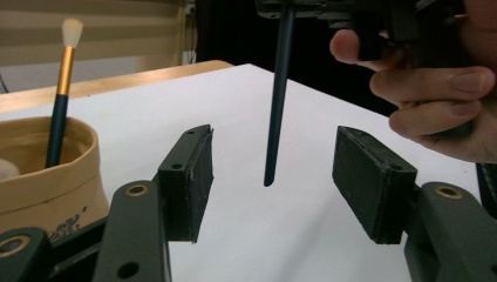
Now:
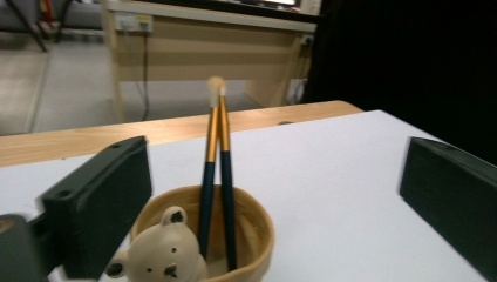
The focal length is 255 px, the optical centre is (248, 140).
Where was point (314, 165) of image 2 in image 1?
[182, 111]
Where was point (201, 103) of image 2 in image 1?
hidden
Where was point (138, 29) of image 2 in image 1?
out of view
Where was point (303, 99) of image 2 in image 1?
hidden
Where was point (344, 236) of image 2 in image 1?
hidden
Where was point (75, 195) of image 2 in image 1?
on the gripper
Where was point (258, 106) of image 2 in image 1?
hidden
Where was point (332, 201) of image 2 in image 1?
hidden
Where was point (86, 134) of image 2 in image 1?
out of view
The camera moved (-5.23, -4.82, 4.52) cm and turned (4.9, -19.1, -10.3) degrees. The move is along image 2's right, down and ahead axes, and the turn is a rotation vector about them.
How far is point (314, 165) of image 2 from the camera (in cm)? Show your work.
Same point in image 1: (182, 111)
Lens distortion: small
With the camera's turn undone = (182, 111) rotated by (-4.9, 19.1, 10.3) degrees = (272, 130)
Parallax in x = 272 − 314 = -42 px
Pixels from centre = 272 − 248 = 24 px
Depth = (focal length × move right − pixels from centre × move ahead) ÷ parallax = (255 × (-5.23) − 24 × 4.52) ÷ (-42) = (-1333.65 − 108.48) ÷ (-42) = -1442.13 ÷ (-42) = 34.3 cm
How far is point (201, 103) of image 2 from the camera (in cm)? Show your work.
Same point in image 1: hidden, so can't triangulate
Depth ≈ 210.4 cm
